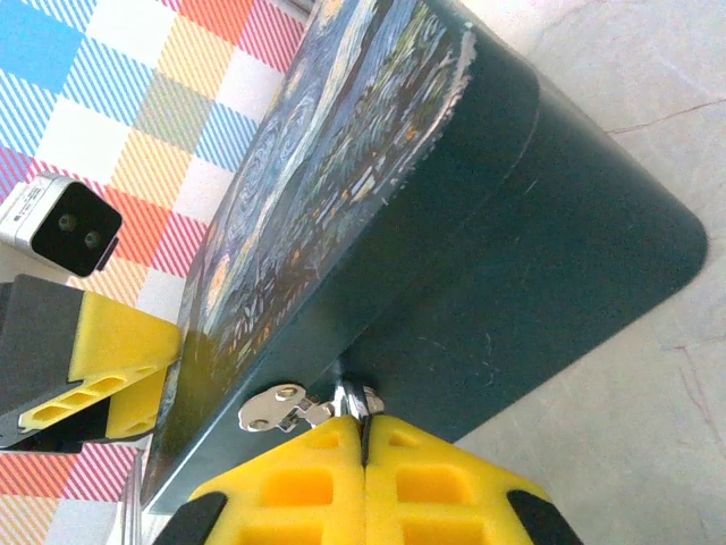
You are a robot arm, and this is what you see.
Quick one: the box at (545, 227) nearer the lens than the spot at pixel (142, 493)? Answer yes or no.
yes
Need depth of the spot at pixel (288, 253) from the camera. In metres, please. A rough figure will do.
0.10 m
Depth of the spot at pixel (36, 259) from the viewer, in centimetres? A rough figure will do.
22 cm
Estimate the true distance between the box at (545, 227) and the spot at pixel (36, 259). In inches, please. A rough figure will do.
9 in
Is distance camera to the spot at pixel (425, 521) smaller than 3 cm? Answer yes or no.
no
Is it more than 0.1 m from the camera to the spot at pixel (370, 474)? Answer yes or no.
no
